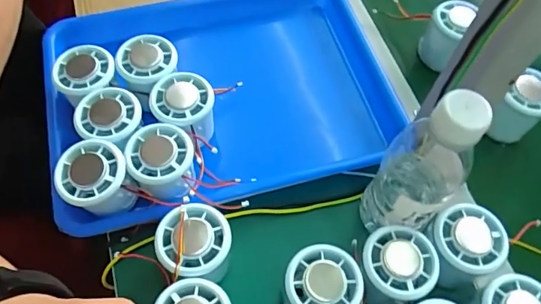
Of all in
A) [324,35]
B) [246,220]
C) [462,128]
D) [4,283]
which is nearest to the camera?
[4,283]

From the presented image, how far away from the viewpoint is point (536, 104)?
0.438 m

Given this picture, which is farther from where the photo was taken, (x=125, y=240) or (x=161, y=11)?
(x=161, y=11)

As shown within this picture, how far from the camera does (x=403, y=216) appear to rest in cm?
35.8

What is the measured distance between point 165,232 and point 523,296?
272 millimetres

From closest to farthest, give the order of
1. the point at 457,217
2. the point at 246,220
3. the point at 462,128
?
1. the point at 462,128
2. the point at 457,217
3. the point at 246,220

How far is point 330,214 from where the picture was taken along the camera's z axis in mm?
434

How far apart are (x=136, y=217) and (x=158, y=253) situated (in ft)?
0.177

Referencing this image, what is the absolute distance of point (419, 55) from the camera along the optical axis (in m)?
0.538

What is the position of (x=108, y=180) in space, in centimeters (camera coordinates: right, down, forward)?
(-13.1, 2.3, 37.4)

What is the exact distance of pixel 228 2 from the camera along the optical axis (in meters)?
0.527

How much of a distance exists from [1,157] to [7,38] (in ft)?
1.058

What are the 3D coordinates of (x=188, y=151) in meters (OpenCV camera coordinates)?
(-0.071, 0.000, 0.396)

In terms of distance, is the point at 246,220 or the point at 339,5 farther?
the point at 339,5

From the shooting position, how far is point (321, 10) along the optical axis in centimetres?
55.1

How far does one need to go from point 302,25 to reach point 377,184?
0.779 ft

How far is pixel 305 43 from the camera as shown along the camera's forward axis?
57.4 centimetres

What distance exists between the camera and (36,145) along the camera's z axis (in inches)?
27.09

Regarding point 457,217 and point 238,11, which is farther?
point 238,11

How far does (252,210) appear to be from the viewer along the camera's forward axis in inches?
16.66

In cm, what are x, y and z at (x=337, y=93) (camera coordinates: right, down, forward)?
(8.8, -7.6, 60.3)

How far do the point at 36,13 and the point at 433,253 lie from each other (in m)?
0.711

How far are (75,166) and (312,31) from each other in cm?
32.5
